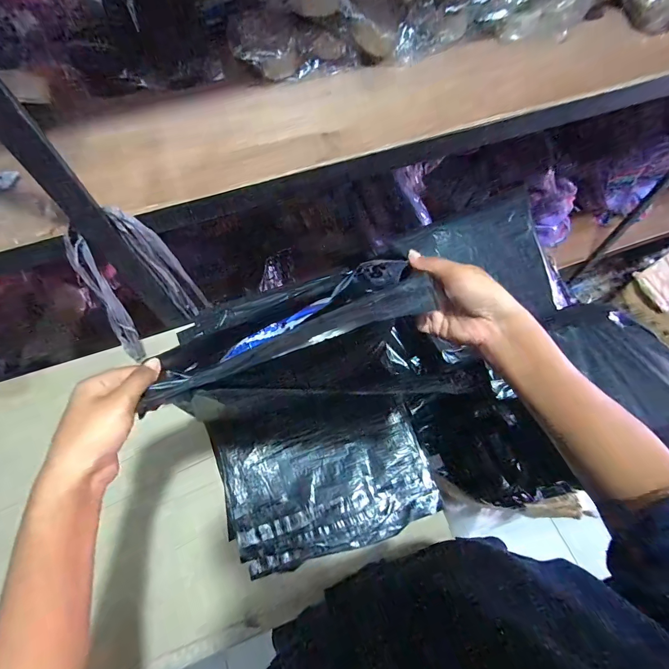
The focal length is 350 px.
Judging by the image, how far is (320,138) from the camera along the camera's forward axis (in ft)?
1.70

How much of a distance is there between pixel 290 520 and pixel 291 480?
54 millimetres

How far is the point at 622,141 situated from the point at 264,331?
118.9cm

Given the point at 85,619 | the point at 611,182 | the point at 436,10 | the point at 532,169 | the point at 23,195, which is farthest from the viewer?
the point at 611,182

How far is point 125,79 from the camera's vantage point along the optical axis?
1.848ft

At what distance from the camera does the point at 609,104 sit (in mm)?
734

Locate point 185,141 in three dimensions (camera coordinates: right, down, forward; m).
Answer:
(-0.227, -0.292, 0.533)

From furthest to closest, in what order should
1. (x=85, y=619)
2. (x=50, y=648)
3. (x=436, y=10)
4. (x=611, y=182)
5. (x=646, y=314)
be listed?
(x=646, y=314) > (x=611, y=182) > (x=436, y=10) > (x=85, y=619) > (x=50, y=648)

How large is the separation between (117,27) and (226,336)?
52.9 cm

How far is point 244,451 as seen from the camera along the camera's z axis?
55.8 cm

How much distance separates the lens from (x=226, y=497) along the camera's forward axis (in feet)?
1.75

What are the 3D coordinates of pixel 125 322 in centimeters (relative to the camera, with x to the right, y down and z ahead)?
(-31.8, -1.9, 53.5)

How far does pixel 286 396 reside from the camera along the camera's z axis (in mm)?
590

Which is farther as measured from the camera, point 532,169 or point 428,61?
point 532,169

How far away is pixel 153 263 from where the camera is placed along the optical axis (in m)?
0.52

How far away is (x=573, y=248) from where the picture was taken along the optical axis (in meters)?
1.21

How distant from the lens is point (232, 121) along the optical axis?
0.56m

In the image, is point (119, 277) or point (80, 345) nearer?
point (119, 277)

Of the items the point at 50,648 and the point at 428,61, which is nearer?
the point at 50,648

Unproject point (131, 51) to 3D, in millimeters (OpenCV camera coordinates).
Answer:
(-326, -453, 564)

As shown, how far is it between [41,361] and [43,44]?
727 millimetres

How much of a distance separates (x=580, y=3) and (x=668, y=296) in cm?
110.8

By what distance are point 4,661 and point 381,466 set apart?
43.2cm
